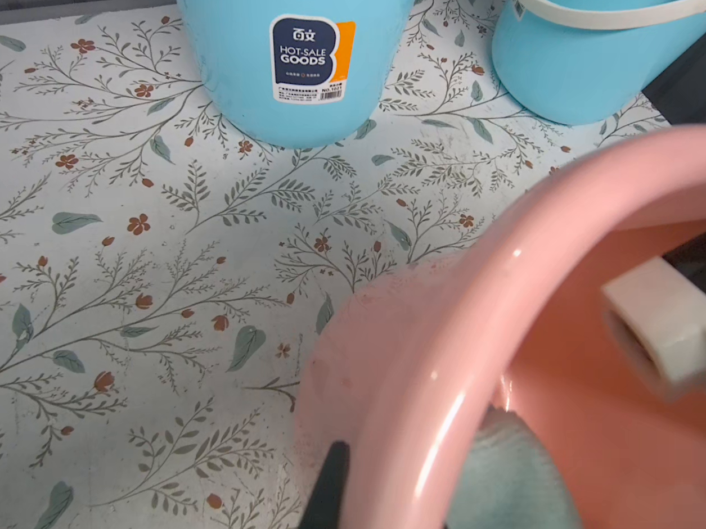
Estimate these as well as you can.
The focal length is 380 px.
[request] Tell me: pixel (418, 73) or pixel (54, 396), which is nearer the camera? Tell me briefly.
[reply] Of pixel (418, 73) and pixel (54, 396), the camera is closer to pixel (54, 396).
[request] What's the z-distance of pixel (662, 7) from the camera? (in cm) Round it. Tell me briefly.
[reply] The depth of pixel (662, 7) is 26 centimeters.
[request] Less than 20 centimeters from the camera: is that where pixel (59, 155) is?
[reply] No
